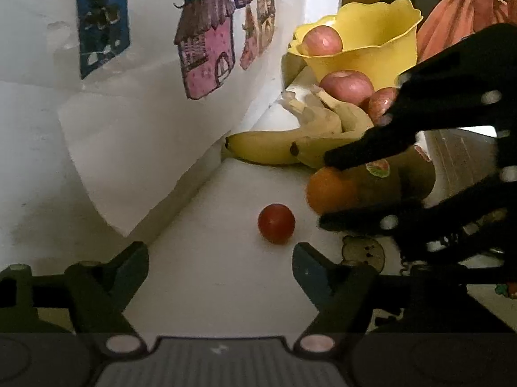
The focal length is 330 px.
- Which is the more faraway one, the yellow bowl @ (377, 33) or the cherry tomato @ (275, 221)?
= yellow bowl
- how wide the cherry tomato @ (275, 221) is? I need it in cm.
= 2.4
